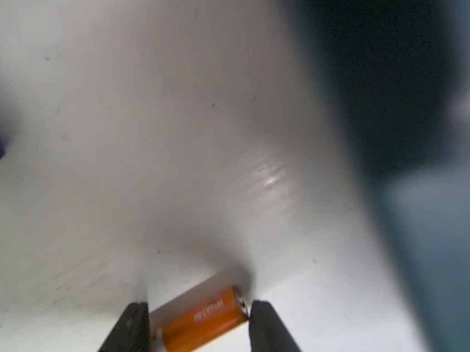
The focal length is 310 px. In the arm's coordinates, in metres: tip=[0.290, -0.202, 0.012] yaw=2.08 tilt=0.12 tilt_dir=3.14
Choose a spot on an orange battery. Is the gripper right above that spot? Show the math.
Orange battery: at (195, 324)
Spot straight below the gripper: (203, 315)
Offset right in the picture ≈ -0.002 m
Offset up in the picture ≈ -0.002 m
Picture right, in the arm's axes = (cos(yaw), sin(yaw)) = (cos(2.08), sin(2.08)) = (-0.487, 0.873)
Picture up, in the arm's axes = (-sin(yaw), cos(yaw)) = (-0.873, -0.487)
Move = offset right × picture right + offset up × picture up = -0.002 × (-0.487, 0.873) + (-0.002) × (-0.873, -0.487) = (0.003, -0.001) m
Goal = tip + move = (0.290, -0.202) + (0.003, -0.001) = (0.293, -0.203) m
Length of the move = √(0.003² + (-0.001)²) = 0.003 m
Lined up (within 0.02 m)? 0.003 < 0.02, so yes
